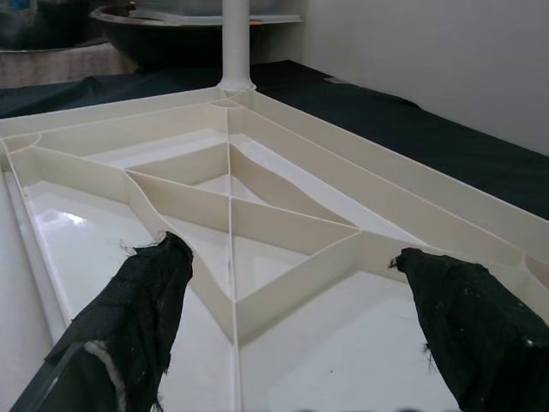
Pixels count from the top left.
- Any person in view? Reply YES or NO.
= NO
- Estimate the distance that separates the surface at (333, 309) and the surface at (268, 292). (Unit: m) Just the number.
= 0.043
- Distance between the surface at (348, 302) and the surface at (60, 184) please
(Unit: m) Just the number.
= 0.255
